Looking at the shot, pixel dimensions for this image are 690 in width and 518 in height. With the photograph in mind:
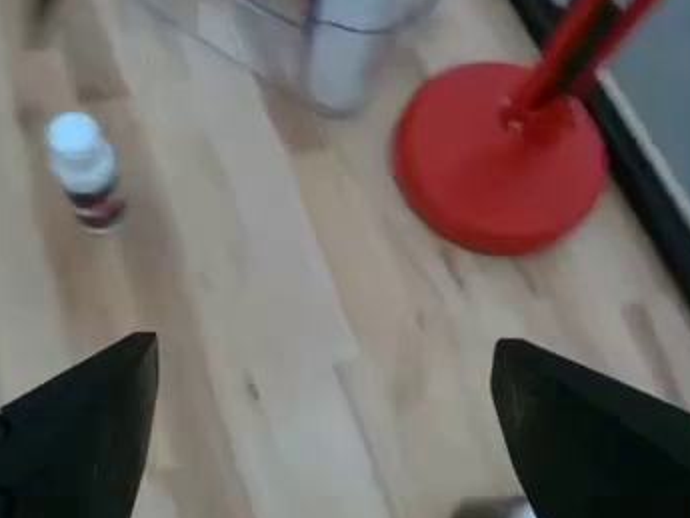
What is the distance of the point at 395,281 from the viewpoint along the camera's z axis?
17.42 inches

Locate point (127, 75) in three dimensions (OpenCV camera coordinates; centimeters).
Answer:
(-16.3, -13.8, 46.8)

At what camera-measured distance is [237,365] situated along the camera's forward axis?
403 millimetres

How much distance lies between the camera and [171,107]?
0.464 m

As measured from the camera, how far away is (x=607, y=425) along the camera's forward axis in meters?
0.081

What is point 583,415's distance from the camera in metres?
0.085

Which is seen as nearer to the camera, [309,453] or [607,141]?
[309,453]

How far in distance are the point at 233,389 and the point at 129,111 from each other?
21.6cm

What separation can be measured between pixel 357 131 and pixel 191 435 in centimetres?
24.5

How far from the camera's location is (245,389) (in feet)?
1.307

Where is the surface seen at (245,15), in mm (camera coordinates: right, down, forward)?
(-80, -193, 505)

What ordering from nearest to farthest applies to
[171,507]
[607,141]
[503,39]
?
[171,507], [607,141], [503,39]

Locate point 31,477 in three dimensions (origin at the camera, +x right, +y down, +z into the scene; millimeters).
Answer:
(-30, 21, 60)

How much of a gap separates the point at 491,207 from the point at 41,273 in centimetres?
29.9

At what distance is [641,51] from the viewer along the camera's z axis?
5.744 feet

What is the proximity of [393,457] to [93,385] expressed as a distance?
341 mm

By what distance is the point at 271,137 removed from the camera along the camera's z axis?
46.7cm

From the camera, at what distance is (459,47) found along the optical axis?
527 millimetres

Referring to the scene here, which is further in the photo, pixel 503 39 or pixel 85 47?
pixel 503 39

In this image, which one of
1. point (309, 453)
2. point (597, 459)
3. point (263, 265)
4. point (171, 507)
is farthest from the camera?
point (263, 265)

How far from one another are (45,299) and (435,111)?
29.3cm

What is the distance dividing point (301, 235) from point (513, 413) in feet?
1.141

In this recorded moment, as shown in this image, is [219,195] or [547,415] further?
[219,195]
